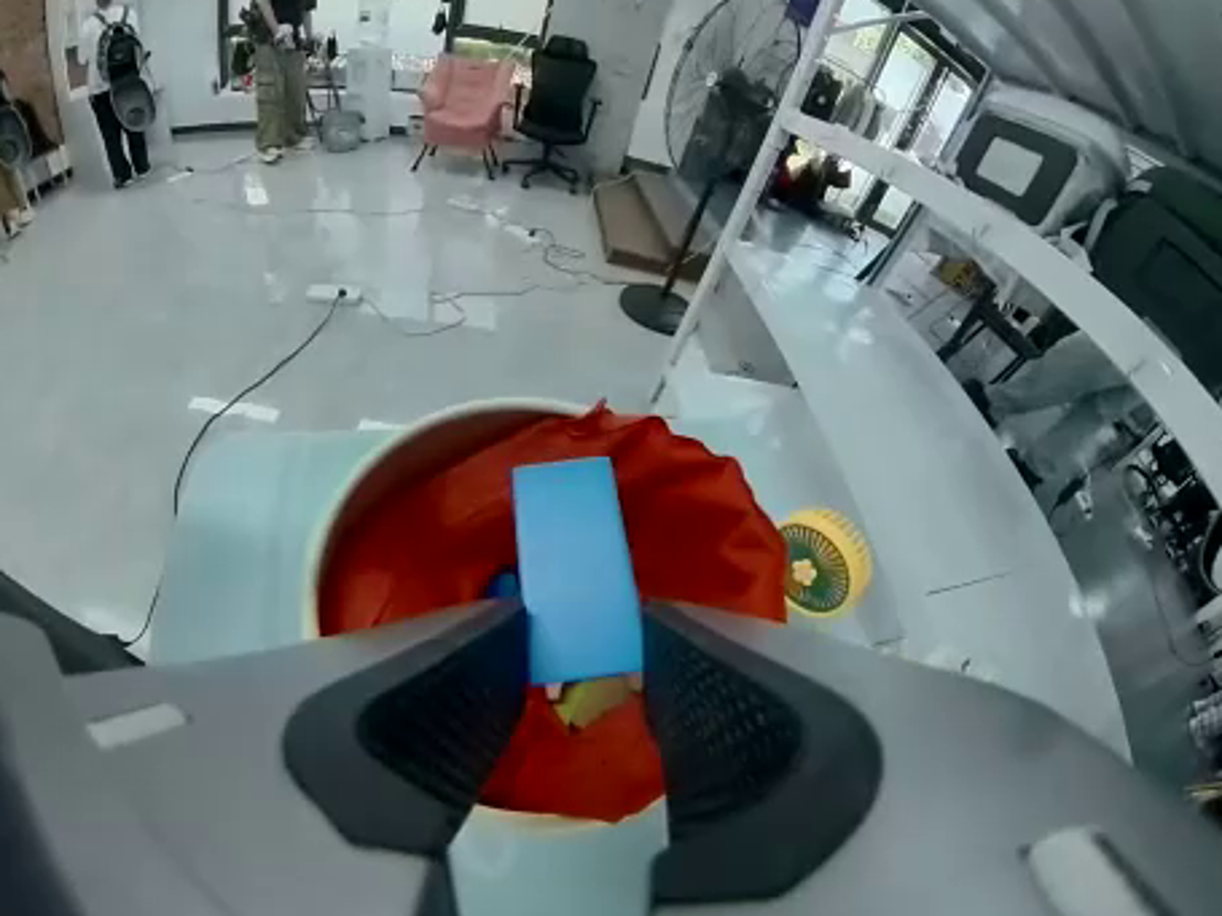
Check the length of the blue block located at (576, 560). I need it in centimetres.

6 centimetres

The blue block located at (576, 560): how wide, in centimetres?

3 centimetres

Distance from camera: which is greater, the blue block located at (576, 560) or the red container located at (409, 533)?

The red container

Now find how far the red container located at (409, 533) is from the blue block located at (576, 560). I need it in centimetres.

10 centimetres

